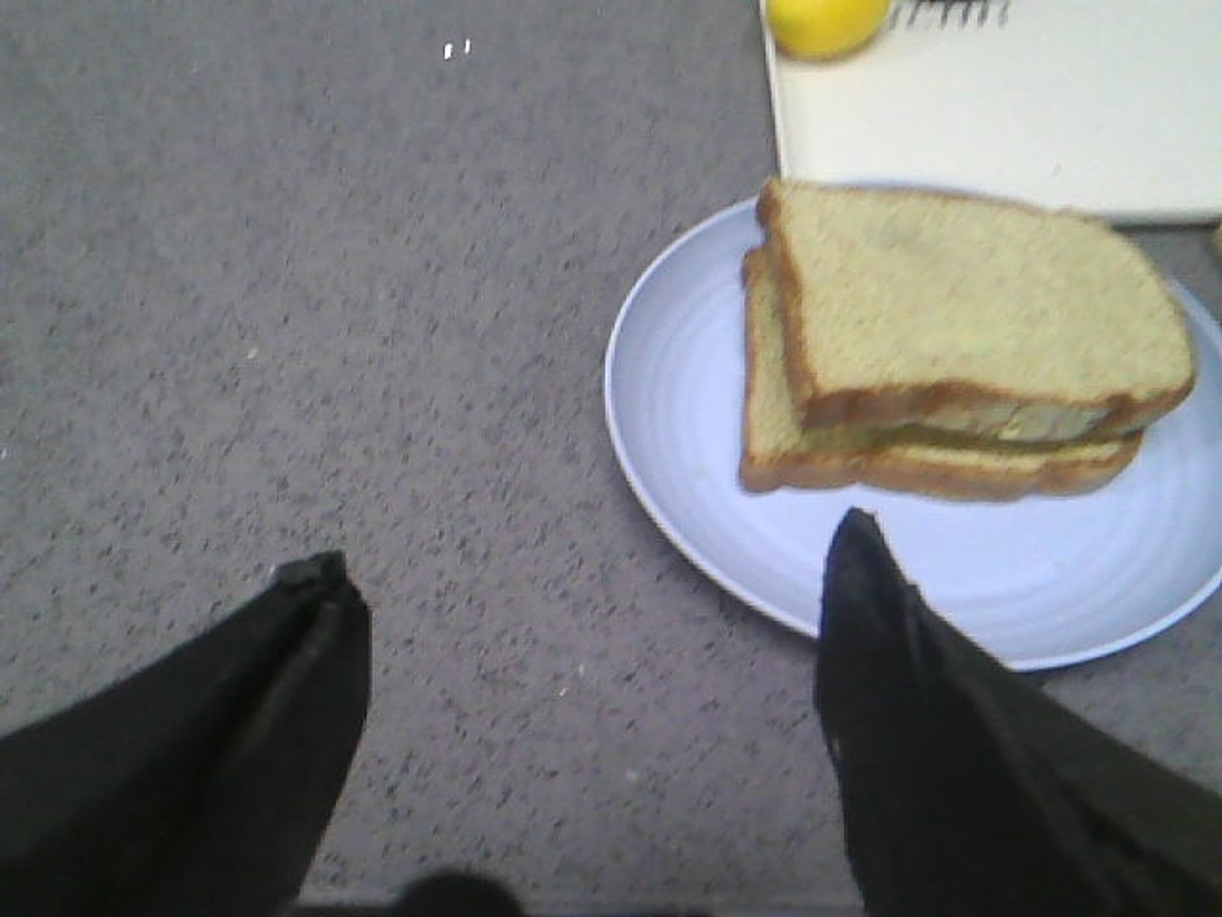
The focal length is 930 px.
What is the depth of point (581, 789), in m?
0.289
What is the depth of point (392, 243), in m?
0.443
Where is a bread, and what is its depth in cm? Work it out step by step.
Pixel: (978, 316)
Edges: (782, 301), (1186, 330)
Span in the image = √((1186 − 782)² + (330 − 301)²) = 405 px
Actual span ≈ 13.9 cm
Distance = focal length × actual span ÷ span in the image = 930 × 13.9 ÷ 405 = 31.9 cm
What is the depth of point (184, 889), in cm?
7.4
